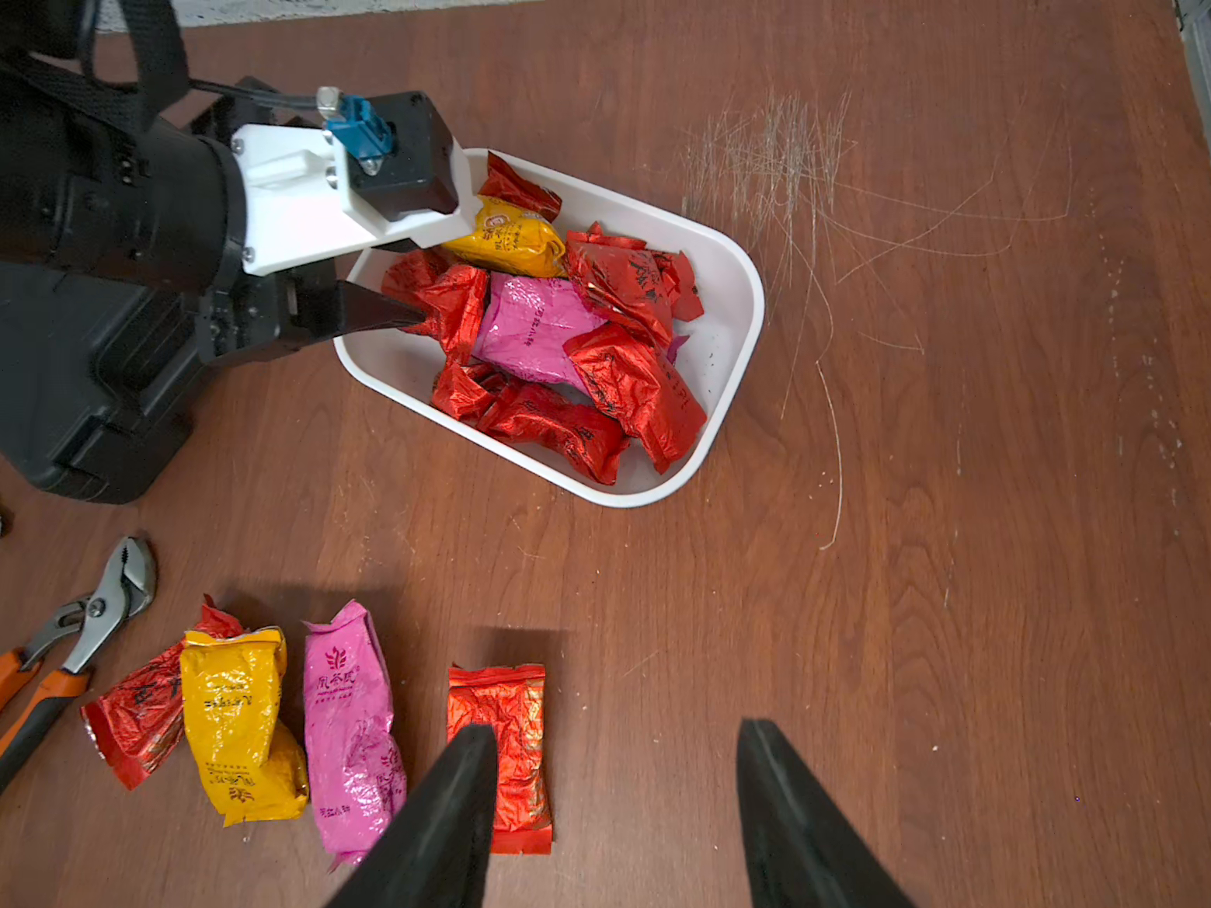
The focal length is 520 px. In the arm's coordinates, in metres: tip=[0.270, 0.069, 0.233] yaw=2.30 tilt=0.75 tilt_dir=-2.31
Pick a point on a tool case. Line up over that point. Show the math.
Tool case: pixel (60, 380)
Spot straight below the gripper: (659, 661)
Error right in the image ≈ -0.375 m
Error up in the image ≈ 0.155 m
Image right, in the arm's axes = (cos(yaw), sin(yaw)) = (cos(2.30), sin(2.30)) = (-0.666, 0.746)
Image up, in the arm's axes = (-sin(yaw), cos(yaw)) = (-0.746, -0.666)
Move = error right · image right + error up · image up = -0.375 · (-0.666, 0.746) + 0.155 · (-0.746, -0.666) = (0.134, -0.383) m
Goal = tip + move = (0.270, 0.069) + (0.134, -0.383) = (0.404, -0.314) m
Distance to move = √(0.134² + (-0.383)²) = 0.406 m
Already lined up (within 0.02 m)? 0.406 ≥ 0.02, so no
